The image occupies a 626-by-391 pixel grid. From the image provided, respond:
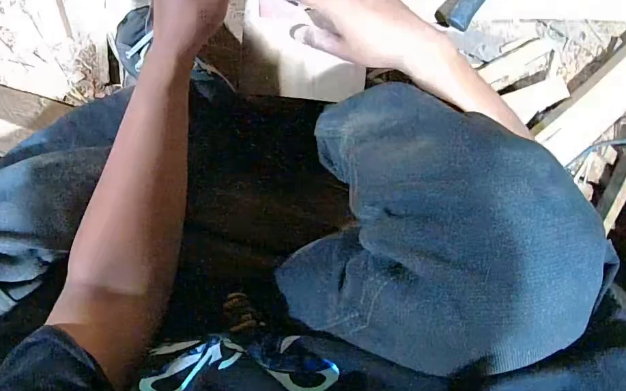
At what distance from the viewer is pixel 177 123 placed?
0.336m

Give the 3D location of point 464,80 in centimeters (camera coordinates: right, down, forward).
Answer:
(14.3, -9.8, 35.4)

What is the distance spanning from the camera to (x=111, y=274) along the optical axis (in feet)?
0.960

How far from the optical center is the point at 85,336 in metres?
0.245

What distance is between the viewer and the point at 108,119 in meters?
0.376

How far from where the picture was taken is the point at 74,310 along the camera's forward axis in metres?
0.261

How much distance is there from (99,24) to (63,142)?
0.277 metres

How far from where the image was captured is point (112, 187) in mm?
310

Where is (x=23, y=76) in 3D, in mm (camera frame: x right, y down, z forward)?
(-462, -194, 540)

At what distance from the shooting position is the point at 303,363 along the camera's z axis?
0.947ft

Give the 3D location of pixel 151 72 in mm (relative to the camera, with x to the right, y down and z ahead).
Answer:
(-134, -105, 324)

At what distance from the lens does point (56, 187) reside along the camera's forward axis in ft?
1.037

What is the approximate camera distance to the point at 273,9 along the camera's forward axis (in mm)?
413
